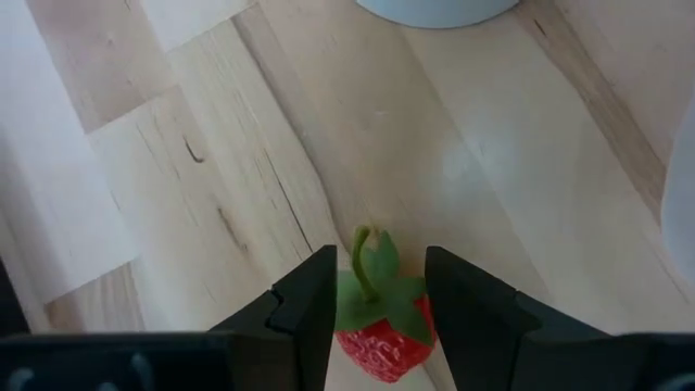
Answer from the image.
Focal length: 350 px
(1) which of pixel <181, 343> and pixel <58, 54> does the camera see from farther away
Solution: pixel <58, 54>
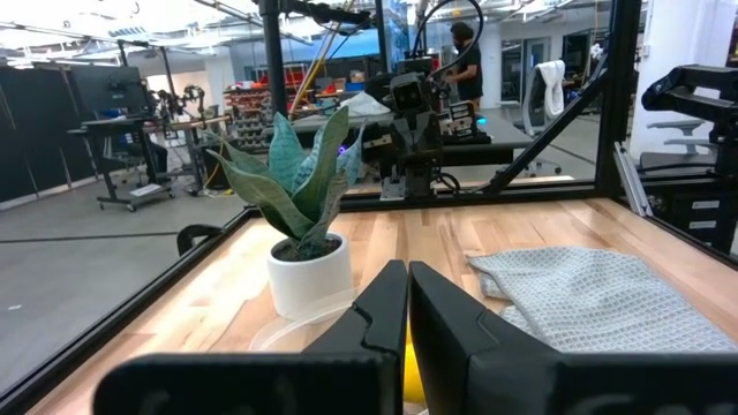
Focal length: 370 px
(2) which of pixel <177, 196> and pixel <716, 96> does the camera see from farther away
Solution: pixel <177, 196>
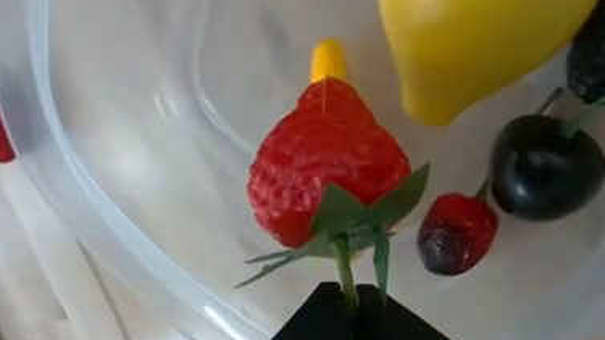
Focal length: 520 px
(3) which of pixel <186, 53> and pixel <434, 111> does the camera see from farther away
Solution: pixel <186, 53>
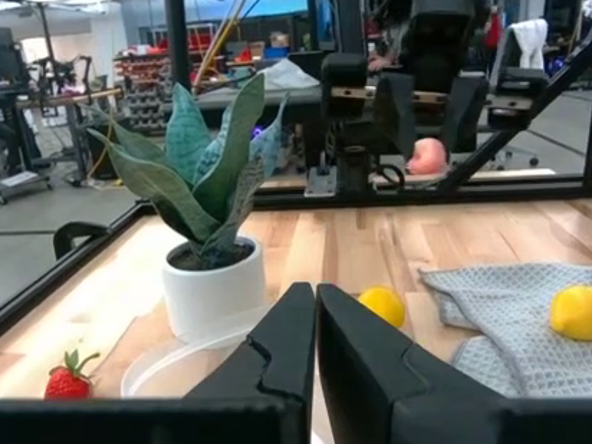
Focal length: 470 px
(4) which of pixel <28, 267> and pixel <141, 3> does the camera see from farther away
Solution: pixel <141, 3>
